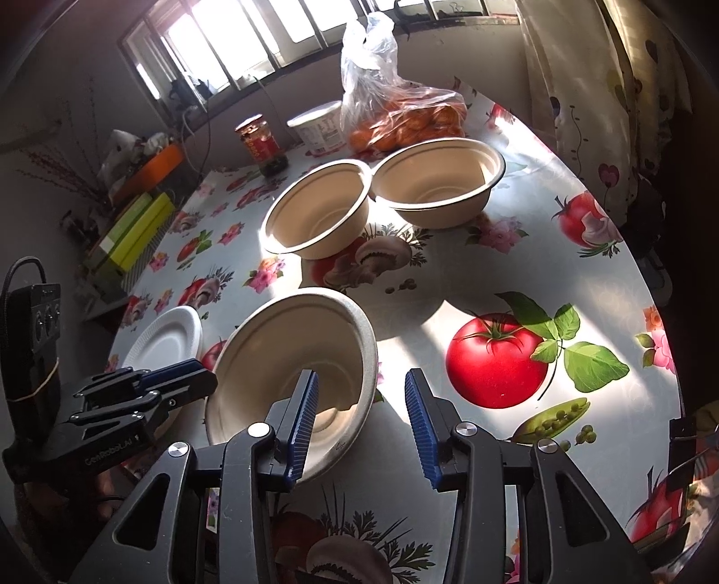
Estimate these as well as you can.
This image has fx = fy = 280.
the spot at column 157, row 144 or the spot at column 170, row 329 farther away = The spot at column 157, row 144
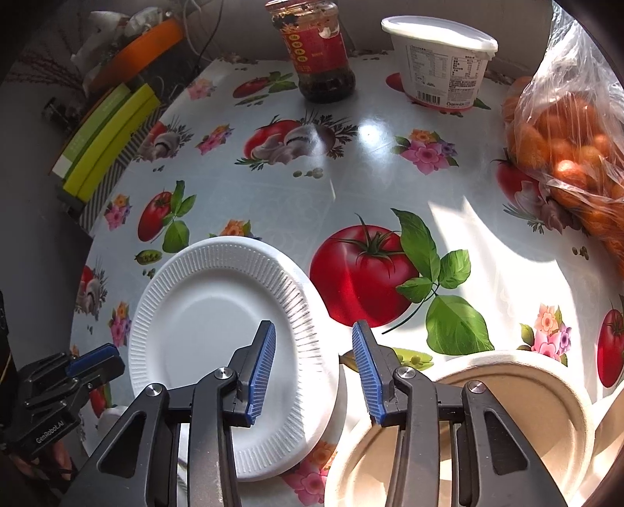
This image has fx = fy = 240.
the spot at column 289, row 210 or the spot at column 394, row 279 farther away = The spot at column 289, row 210
